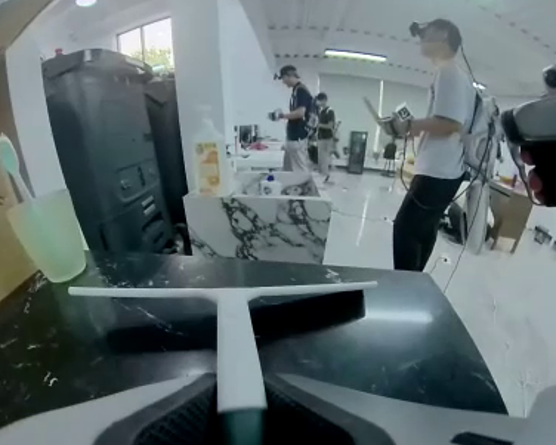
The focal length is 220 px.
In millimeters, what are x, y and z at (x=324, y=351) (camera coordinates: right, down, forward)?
(36, 89, 143)

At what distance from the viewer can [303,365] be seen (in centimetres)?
13.1

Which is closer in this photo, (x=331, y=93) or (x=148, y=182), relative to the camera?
(x=148, y=182)

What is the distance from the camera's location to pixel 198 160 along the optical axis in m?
0.655

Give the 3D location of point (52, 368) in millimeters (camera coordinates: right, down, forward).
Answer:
(-166, 104, 90)

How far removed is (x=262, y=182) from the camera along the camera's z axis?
995 millimetres

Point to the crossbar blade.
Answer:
(228, 293)

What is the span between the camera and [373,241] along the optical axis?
2347 mm

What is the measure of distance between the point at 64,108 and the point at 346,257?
6.903 ft

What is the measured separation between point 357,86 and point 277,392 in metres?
6.176

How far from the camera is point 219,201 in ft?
2.194

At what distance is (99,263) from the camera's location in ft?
0.731

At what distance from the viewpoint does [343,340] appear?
15.2cm

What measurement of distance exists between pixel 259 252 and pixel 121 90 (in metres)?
0.830

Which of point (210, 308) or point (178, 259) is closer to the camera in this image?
point (210, 308)

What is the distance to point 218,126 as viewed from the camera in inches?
42.92

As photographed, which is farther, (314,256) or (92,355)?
(314,256)

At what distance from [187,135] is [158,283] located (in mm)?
1108
